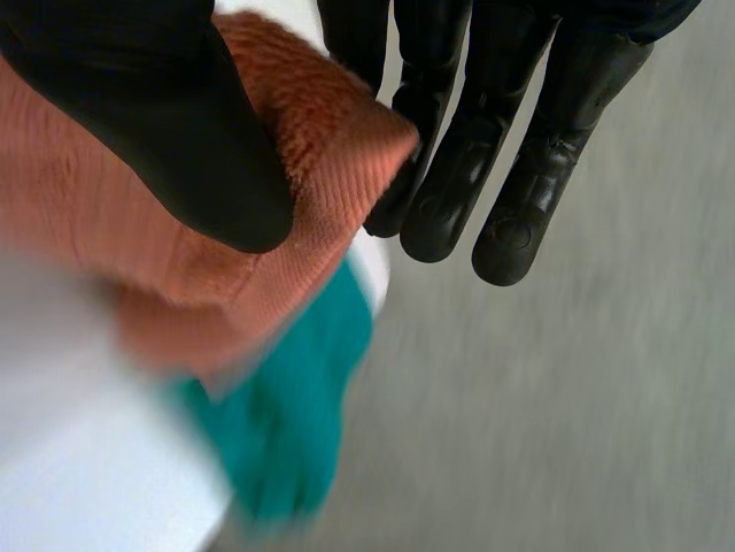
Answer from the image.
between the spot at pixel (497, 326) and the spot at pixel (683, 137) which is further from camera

The spot at pixel (497, 326)

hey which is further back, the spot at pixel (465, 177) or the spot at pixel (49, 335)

The spot at pixel (49, 335)

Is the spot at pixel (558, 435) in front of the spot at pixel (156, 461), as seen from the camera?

No

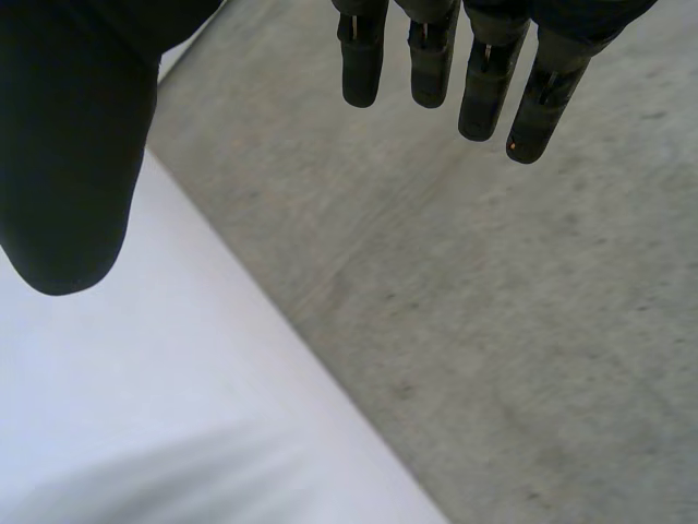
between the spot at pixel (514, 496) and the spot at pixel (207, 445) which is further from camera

The spot at pixel (514, 496)

